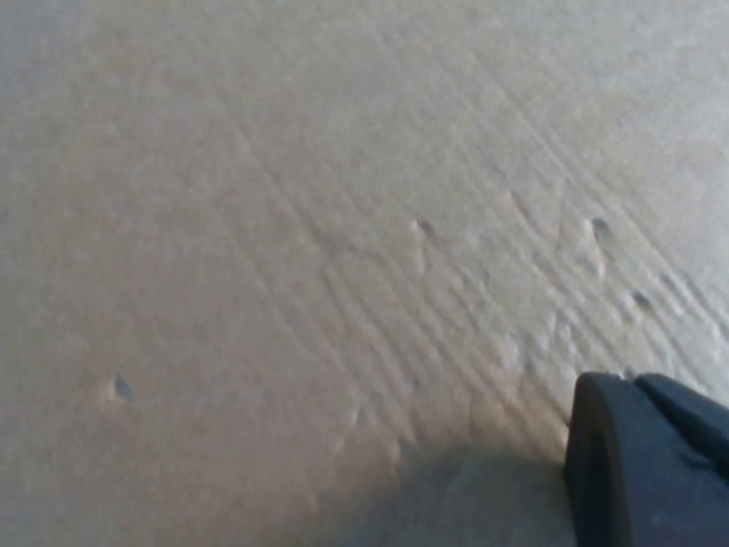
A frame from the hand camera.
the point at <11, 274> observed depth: 10cm
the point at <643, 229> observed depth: 12cm
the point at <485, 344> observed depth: 10cm
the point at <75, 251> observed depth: 10cm
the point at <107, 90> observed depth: 11cm
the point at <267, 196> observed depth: 11cm
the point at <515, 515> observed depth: 9cm
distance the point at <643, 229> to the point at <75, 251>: 9cm
